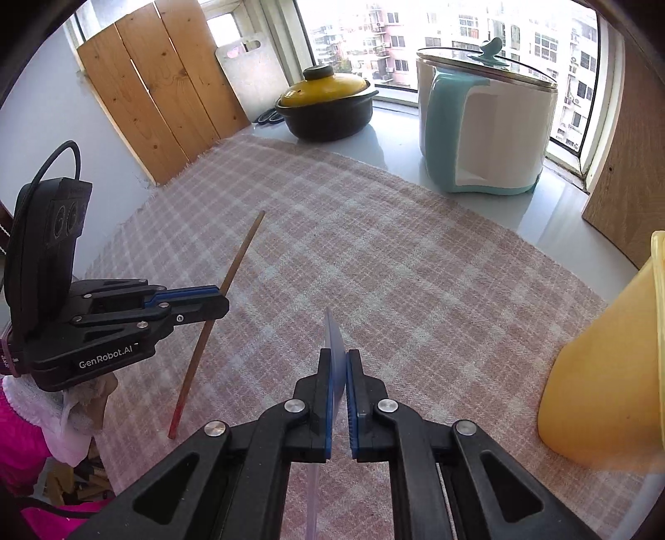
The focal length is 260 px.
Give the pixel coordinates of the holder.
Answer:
[610,365]

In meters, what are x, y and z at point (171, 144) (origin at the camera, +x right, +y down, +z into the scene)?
(-0.361, -0.320, 0.413)

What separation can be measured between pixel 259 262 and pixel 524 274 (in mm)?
264

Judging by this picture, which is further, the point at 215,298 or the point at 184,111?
the point at 184,111

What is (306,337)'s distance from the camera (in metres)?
0.207

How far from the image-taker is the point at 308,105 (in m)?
0.297

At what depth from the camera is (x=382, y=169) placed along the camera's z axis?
0.300 m

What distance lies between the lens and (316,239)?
0.844 ft

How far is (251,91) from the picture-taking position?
45.0cm

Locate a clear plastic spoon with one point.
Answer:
(334, 344)

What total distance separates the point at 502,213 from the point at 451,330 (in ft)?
0.510

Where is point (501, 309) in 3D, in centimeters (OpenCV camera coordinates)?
(13.8, 1.7, 17.9)

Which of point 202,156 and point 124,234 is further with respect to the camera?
point 202,156

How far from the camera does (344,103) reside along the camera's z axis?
0.296 m

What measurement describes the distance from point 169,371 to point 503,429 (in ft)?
0.998

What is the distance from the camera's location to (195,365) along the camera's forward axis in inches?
8.10

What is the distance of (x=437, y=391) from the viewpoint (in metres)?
0.162

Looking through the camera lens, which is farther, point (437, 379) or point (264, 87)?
point (264, 87)

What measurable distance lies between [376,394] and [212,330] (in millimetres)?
194
